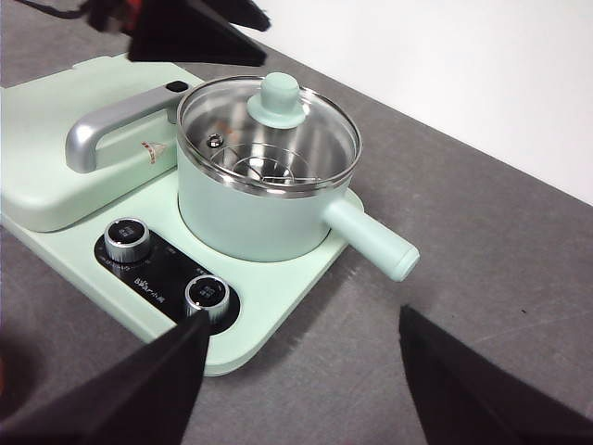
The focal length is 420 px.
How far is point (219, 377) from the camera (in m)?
0.348
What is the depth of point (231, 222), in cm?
33.7
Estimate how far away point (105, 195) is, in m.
0.365
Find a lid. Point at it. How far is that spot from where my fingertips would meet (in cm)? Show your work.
Where the fingertips would meet: at (307, 321), depth ≈ 12.3 cm
Lid: at (266, 116), depth ≈ 33.7 cm
Forward = object depth − fingertip depth = 33.7 − 12.3 = 21.4 cm
Right of the fingertips ≈ -3.1 cm
Down from the fingertips ≈ -11.4 cm
Distance = √(forward² + right² + down²) = √(21.4² + (-3.1)² + (-11.4)²) = 24.4 cm
